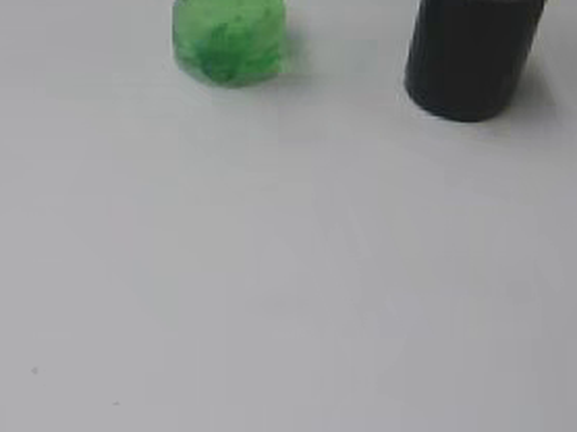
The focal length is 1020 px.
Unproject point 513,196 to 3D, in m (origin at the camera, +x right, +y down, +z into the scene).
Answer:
(0.103, -0.009, 0.483)

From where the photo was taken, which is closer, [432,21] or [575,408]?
[575,408]

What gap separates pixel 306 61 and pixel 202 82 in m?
0.059

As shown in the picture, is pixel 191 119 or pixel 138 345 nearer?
pixel 138 345

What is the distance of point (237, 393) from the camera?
0.381 metres

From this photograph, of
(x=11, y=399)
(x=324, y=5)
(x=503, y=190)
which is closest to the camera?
(x=11, y=399)

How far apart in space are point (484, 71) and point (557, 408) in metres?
0.179

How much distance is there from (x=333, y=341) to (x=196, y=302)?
58 mm

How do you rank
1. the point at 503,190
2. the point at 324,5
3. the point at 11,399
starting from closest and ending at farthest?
the point at 11,399 → the point at 503,190 → the point at 324,5

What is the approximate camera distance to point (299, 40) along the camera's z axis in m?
0.566

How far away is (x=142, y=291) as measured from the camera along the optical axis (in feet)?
1.361

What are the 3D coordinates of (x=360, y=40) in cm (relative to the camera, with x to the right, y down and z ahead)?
(3.8, -9.5, 57.0)

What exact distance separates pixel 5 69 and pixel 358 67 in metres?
0.185

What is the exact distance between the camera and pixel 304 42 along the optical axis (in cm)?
56.4

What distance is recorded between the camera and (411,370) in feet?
1.309

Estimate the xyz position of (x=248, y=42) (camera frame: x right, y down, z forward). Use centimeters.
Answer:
(-2.1, -8.7, 51.9)

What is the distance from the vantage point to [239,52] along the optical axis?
0.520 meters

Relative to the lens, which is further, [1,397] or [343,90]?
[343,90]

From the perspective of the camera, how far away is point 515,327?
0.422m

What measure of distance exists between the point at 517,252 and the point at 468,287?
3.4 centimetres

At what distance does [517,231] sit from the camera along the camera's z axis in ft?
1.526

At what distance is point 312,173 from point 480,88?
0.094 m

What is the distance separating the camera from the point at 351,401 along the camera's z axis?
1.259 ft
